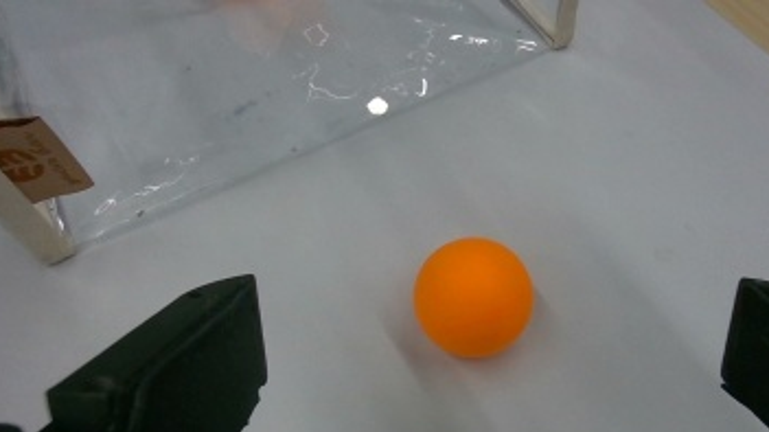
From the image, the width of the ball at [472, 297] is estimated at 3.9 centimeters.
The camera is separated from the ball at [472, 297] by 14.4 centimeters.
